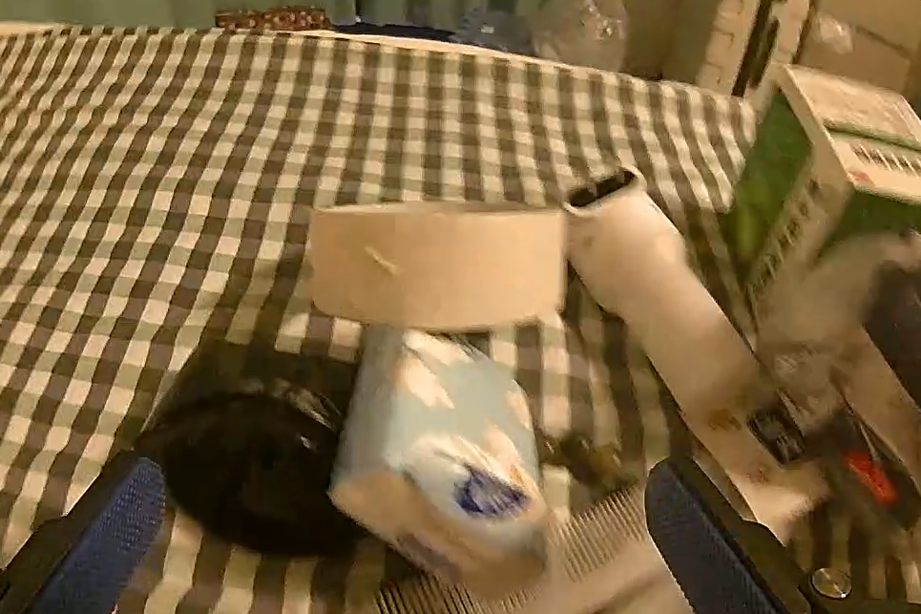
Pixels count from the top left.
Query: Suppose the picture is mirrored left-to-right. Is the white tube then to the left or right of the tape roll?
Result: Left
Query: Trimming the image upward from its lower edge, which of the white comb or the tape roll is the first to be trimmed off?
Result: The white comb
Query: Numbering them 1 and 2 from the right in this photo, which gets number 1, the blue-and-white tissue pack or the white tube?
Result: The white tube
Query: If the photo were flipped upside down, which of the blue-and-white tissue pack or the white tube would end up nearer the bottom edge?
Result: The white tube
